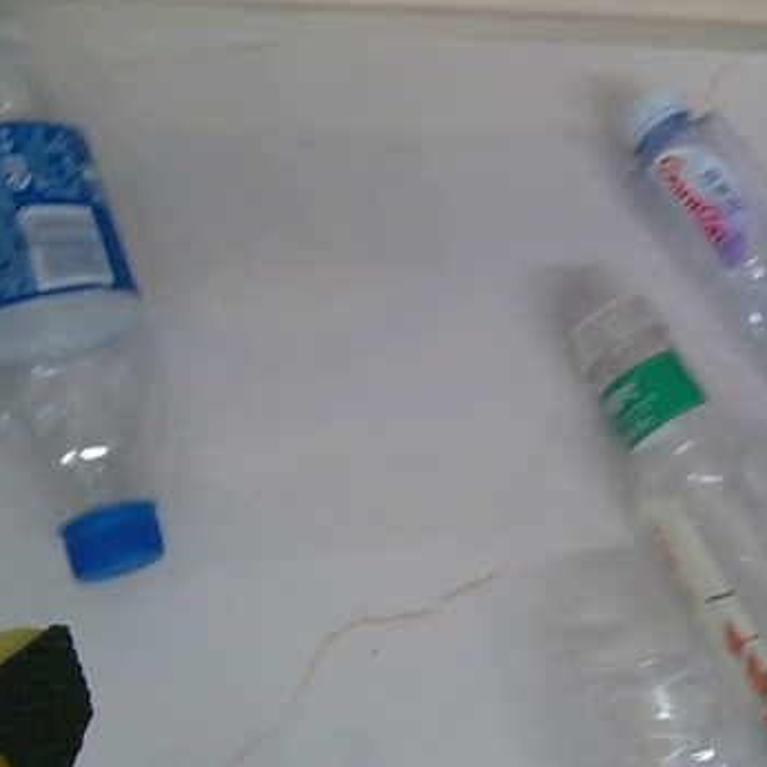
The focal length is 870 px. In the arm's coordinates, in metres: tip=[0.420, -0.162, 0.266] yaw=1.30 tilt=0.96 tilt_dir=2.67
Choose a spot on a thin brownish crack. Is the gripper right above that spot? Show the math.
Thin brownish crack: at (382, 619)
Going straight down, the gripper lands at: (319, 762)
Gap right in the image ≈ 0.019 m
Gap up in the image ≈ 0.050 m
Image right, in the arm's axes = (cos(yaw), sin(yaw)) = (cos(1.30), sin(1.30)) = (0.267, 0.964)
Image up, in the arm's axes = (-sin(yaw), cos(yaw)) = (-0.964, 0.267)
Move = gap right × image right + gap up × image up = 0.019 × (0.267, 0.964) + 0.050 × (-0.964, 0.267) = (-0.043, 0.032) m
Target = tip + move = (0.420, -0.162) + (-0.043, 0.032) = (0.377, -0.130) m
Length of the move = √((-0.043)² + 0.032²) = 0.054 m
Lined up (within 0.02 m)? 0.054 ≥ 0.02, so no
